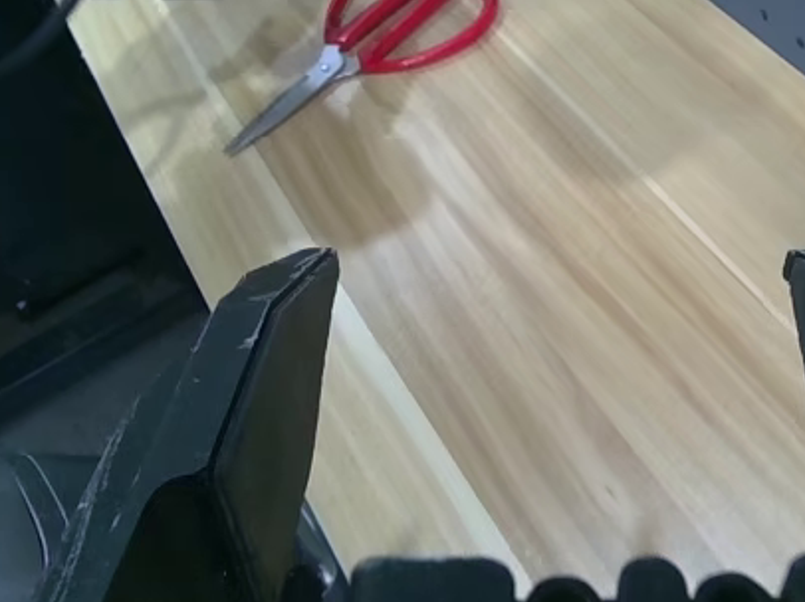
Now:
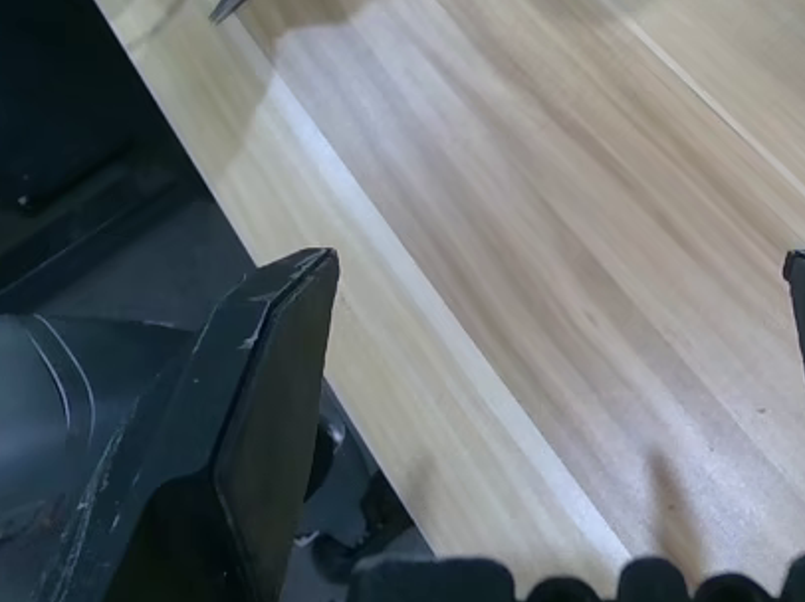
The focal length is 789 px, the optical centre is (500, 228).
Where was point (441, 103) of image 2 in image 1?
[461, 256]
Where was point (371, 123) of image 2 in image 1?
[390, 273]
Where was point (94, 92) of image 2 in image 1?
[106, 201]
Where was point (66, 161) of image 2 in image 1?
[70, 268]
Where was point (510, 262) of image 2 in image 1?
[527, 427]
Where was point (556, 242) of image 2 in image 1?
[574, 408]
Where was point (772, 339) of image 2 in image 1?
[799, 524]
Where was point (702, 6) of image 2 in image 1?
[723, 171]
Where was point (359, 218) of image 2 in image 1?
[373, 372]
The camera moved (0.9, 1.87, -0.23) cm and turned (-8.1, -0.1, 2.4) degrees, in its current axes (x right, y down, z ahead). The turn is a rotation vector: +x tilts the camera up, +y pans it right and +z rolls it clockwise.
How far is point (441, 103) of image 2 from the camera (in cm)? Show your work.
In image 1: (461, 256)
Lens distortion: small
Without the rotation = (461, 256) rotated by (8.1, 0.1, -2.4) degrees = (461, 146)
Disparity in y = 146 - 103 = 43 px
Pixels from centre = 146 - 228 = -82 px
Depth = (focal length * move down - pixels from centre * move ahead) / disparity = (789 * 1.87 - (-82) * (-0.23)) / 43 = (1475.43 - 18.86) / 43 = 1456.57 / 43 = 33.9 cm
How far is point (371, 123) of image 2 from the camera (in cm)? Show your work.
In image 1: (390, 273)
Lens distortion: small
Without the rotation = (390, 273) rotated by (8.1, 0.1, -2.4) degrees = (391, 166)
Disparity in y = 166 - 123 = 43 px
Pixels from centre = 166 - 228 = -62 px
Depth = (focal length * move down - pixels from centre * move ahead) / disparity = (789 * 1.87 - (-62) * (-0.23)) / 43 = (1475.43 - 14.26) / 43 = 1461.17 / 43 = 34.0 cm
